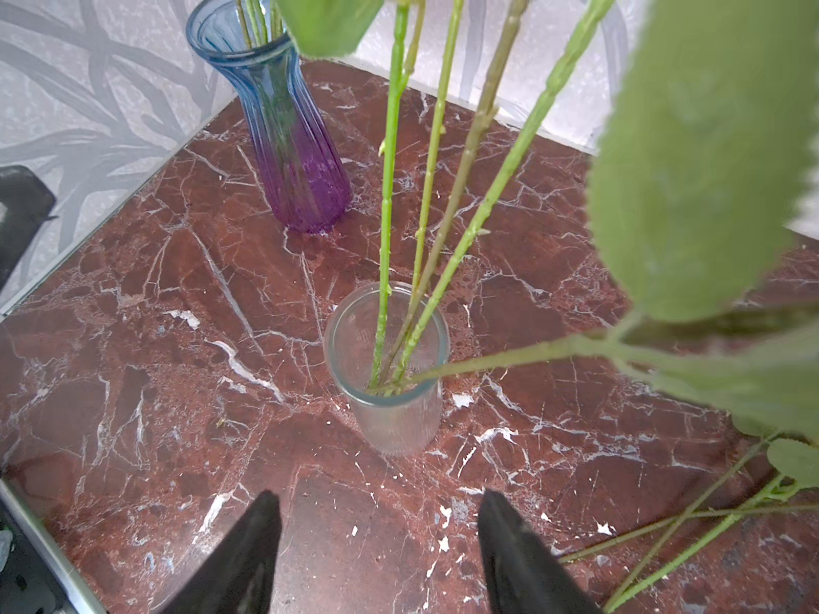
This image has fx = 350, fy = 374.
Question: left or right: gripper position relative to the green stem at (x=652, y=527) in the image?
Options: left | right
Answer: left

Question: Should the gripper move to the right or to the left in order to pull away from the purple vase at (x=301, y=171)?
Options: right | left
Answer: right

Question: Which vertical direction in the image is the green stem at (x=652, y=527) from the purple vase at (x=301, y=171)? Answer up or down.
Options: up | down
Answer: down

